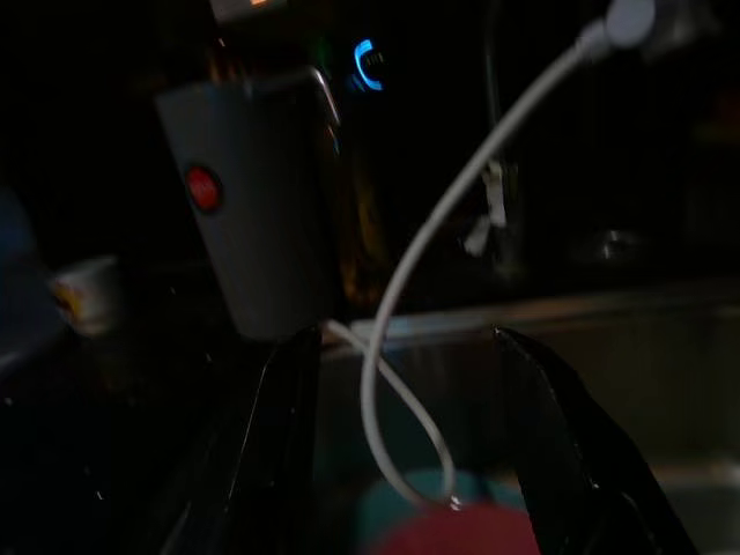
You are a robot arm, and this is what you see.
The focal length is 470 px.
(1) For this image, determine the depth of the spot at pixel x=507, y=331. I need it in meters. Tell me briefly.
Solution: The depth of the spot at pixel x=507, y=331 is 0.102 m.
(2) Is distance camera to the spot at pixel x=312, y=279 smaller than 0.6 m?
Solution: yes
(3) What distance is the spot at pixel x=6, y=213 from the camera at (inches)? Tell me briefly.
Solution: The camera is separated from the spot at pixel x=6, y=213 by 21.1 in.
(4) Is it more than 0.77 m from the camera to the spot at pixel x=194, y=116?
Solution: no
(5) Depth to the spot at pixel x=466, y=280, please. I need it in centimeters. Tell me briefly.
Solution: From where the picture was taken, the spot at pixel x=466, y=280 is about 49.0 cm away.
